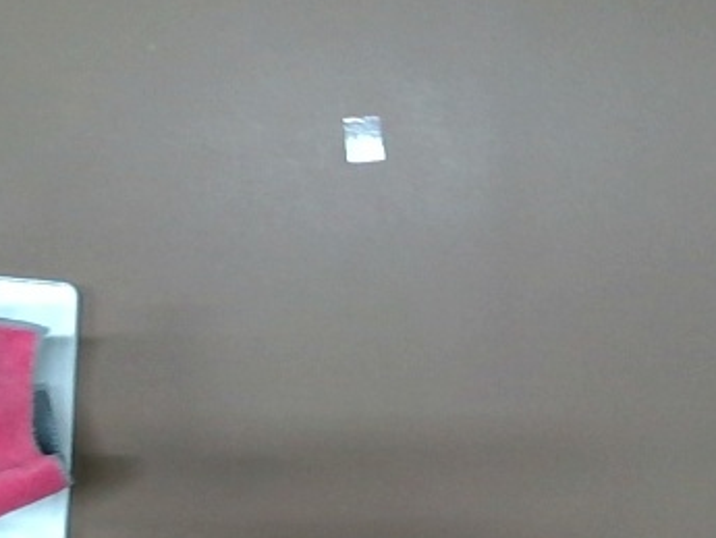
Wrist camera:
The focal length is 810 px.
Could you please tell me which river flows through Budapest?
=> The Danube flows through Budapest.
Distance between the small white scrap at [364, 142] and the surface at [517, 300] please
Tell me briefly.
=> About 156 mm apart.
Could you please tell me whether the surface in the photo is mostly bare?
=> Yes, it's mostly bare.
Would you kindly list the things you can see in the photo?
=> A shiny silvery scrap, a white tray-like object, and a red cloth with grey edging.
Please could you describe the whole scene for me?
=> The photo looks down on a plain brownish surface with a small, shiny silvery piece lying on it. At the left edge, part of a white tray-like object with a rounded corner is visible, holding a red cloth with grey edging.
